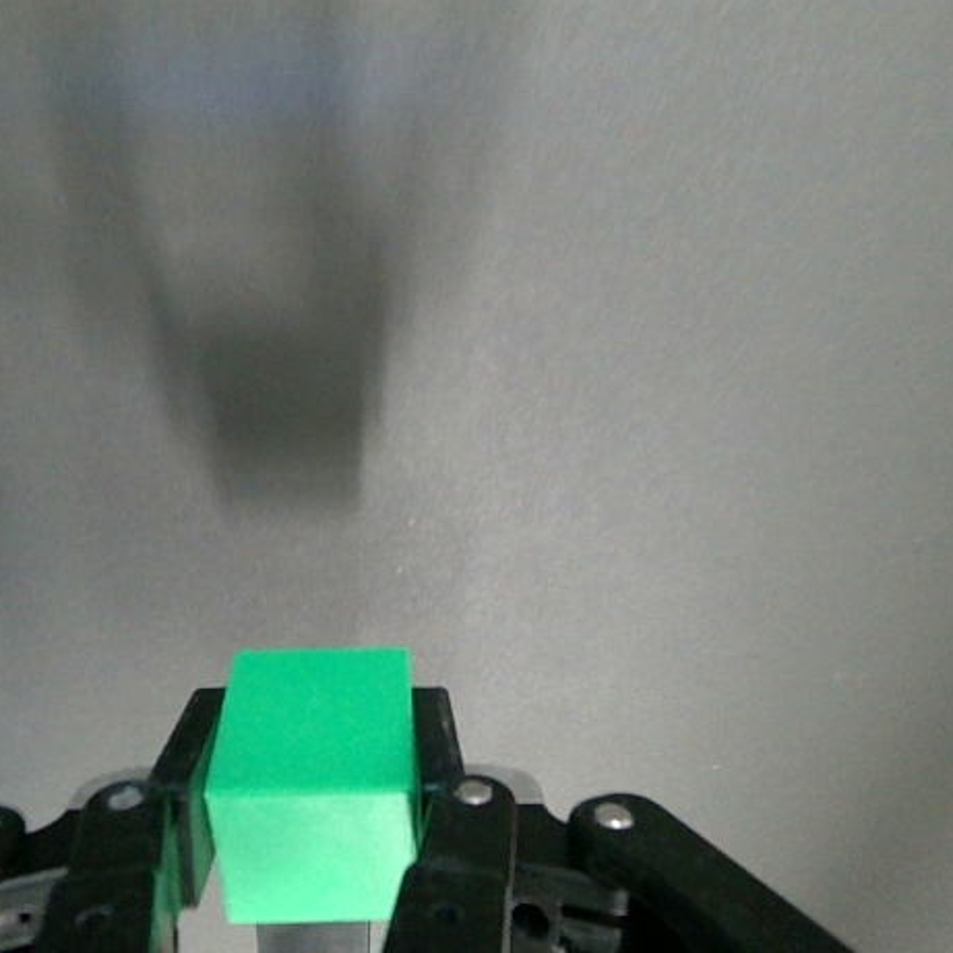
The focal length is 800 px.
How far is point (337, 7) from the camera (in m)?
0.148
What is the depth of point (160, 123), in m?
0.159
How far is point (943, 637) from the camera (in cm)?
22.4
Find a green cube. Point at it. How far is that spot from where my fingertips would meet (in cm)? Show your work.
Where the fingertips would meet: pixel (322, 768), depth: about 16.4 cm
Green cube: pixel (313, 767), depth: about 13.1 cm
Ahead = object depth - fingertip depth = 13.1 - 16.4 = -3.3 cm
Right of the fingertips: about 0.1 cm
Down from the fingertips: about -1.3 cm
Distance = sqrt(ahead^2 + right^2 + down^2) = sqrt((-3.3)^2 + 0.1^2 + (-1.3)^2) = 3.5 cm
